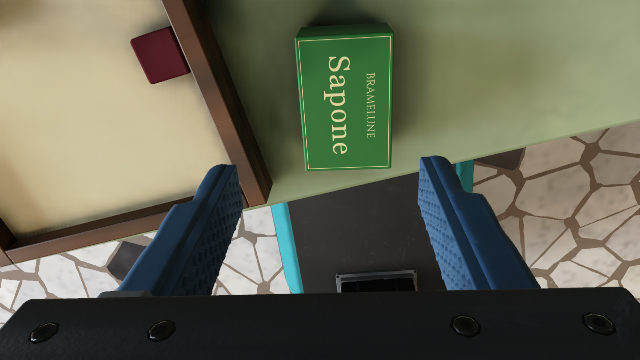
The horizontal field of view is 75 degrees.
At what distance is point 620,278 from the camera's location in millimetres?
1262

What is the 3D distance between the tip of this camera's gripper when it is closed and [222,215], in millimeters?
44

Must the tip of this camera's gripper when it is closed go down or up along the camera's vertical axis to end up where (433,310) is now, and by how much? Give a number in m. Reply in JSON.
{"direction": "down", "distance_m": 0.021}

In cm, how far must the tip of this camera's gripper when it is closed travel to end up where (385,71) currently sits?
8.6

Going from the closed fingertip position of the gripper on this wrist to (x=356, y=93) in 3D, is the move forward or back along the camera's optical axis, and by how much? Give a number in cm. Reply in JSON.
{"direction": "forward", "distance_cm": 6.1}

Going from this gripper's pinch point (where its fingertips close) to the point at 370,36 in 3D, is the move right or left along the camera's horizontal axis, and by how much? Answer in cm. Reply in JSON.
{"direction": "right", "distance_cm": 2.2}

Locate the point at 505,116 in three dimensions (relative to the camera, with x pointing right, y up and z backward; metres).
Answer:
(0.117, 0.040, -0.265)

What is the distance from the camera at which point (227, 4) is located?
0.791 feet

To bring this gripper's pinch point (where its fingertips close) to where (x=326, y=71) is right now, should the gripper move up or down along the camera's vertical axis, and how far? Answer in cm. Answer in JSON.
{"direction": "up", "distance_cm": 5.8}

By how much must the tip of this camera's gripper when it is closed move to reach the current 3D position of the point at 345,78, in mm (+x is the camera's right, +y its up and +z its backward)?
(10, 55, -58)

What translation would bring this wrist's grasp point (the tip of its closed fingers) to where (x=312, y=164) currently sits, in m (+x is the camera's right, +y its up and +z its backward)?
(-0.008, 0.010, -0.082)

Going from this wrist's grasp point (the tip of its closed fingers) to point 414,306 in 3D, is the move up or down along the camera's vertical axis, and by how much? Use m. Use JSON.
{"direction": "down", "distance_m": 0.021}

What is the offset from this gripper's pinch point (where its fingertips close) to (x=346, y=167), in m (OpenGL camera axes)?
(0.012, 0.008, -0.082)

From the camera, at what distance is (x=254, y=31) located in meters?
0.247

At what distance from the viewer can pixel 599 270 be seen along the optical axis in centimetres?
125.1

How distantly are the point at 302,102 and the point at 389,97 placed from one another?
0.047 metres

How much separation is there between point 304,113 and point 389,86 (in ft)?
0.157

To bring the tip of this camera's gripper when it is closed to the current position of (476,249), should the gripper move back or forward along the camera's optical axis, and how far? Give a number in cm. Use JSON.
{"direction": "back", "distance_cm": 5.9}

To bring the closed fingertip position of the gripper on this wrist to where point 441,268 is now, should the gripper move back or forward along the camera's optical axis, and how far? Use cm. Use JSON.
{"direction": "back", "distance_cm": 3.6}

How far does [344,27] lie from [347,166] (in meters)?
0.078
